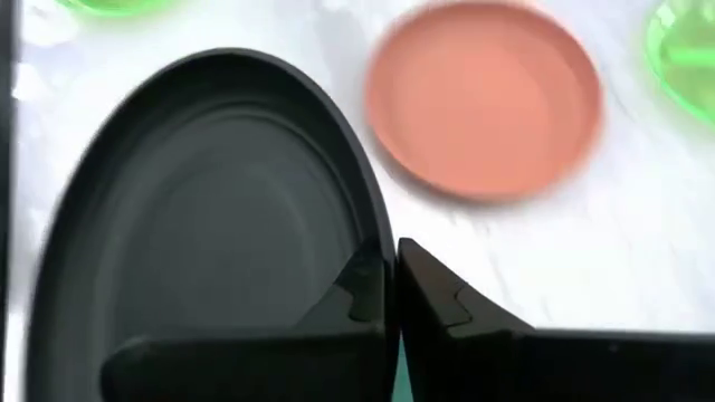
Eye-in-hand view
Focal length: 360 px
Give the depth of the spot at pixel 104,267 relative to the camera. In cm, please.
17.0 centimetres from the camera.
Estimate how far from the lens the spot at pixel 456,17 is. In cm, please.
It's roughly 33.2 centimetres from the lens.
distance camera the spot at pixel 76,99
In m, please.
The depth is 0.331 metres.
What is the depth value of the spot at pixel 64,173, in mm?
About 309 millimetres from the camera.
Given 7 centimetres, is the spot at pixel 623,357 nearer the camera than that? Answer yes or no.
Yes.
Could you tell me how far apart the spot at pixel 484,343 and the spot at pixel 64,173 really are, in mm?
It's about 376 millimetres.
